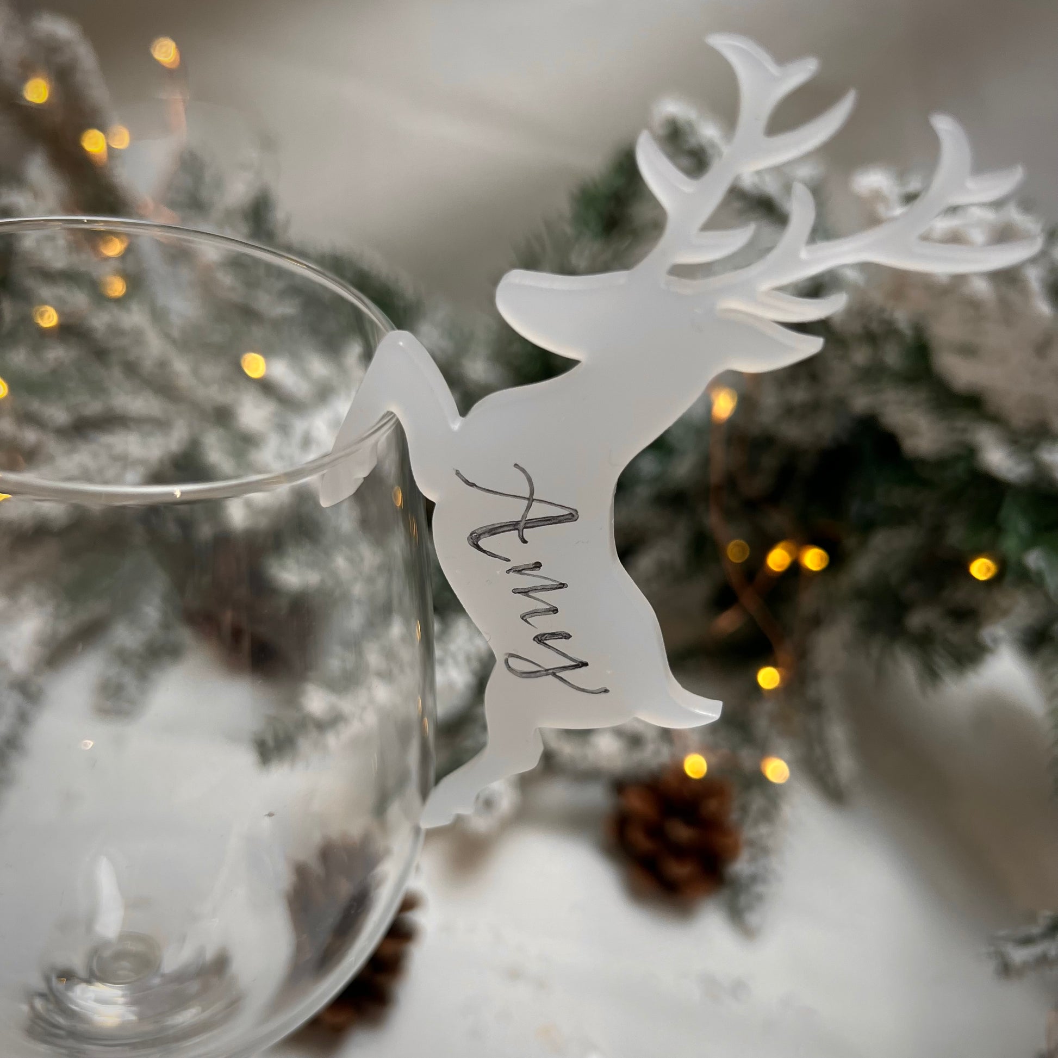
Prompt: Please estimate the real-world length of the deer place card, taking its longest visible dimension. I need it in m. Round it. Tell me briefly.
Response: Approximately 0.08 metres.

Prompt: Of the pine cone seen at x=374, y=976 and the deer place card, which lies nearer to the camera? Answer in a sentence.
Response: Pretty sure it's the deer place card.

